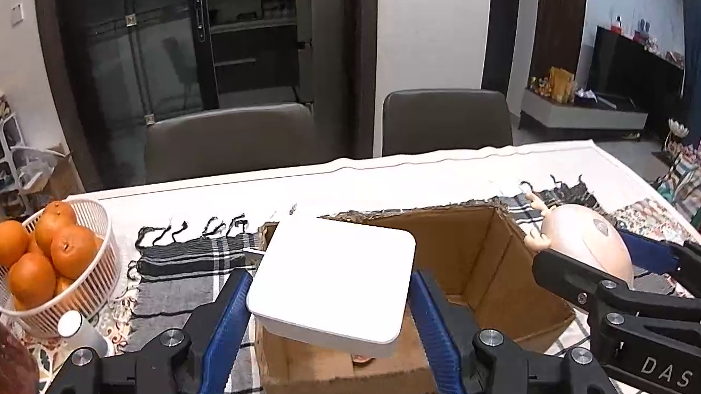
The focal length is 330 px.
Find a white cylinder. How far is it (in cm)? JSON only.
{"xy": [72, 328], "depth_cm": 25.3}
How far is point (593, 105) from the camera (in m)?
2.158
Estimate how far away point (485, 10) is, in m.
1.287
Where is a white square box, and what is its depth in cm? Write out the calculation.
Position in the image: (329, 285)
Opposite edges: (257, 269), (406, 297)
Apparent span = sqrt((406 - 257)^2 + (297 - 269)^2) = 152 px
True span ≈ 5.1 cm
Depth = focal length * true span / apparent span = 330 * 5.1 / 152 = 11.1 cm
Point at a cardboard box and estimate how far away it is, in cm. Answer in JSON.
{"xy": [471, 246], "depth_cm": 32.4}
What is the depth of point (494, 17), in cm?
249.6
